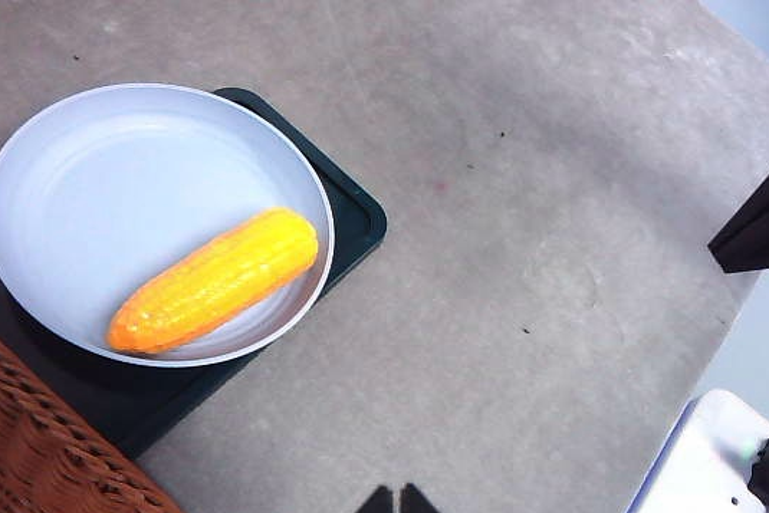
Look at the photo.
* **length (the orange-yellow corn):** 141 millimetres
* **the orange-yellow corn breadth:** 45 millimetres
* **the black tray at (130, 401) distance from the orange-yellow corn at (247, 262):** 105 millimetres
